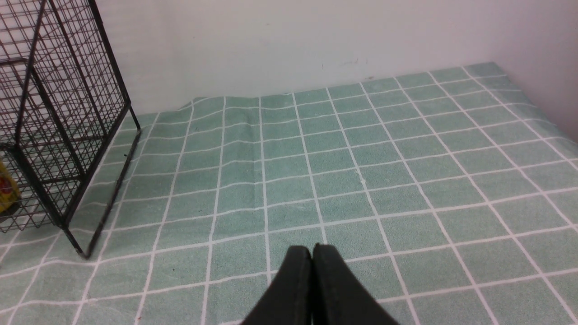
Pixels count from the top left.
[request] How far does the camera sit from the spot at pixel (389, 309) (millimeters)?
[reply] 287 mm
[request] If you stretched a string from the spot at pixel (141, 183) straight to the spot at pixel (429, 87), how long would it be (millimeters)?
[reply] 397 mm
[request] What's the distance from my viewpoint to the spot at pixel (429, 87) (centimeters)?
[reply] 57.2 cm
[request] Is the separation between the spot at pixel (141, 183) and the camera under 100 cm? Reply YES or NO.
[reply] YES
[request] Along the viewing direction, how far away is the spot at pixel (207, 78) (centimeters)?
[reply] 56.7 cm
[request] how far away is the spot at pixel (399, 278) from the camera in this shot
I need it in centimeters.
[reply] 30.9 cm
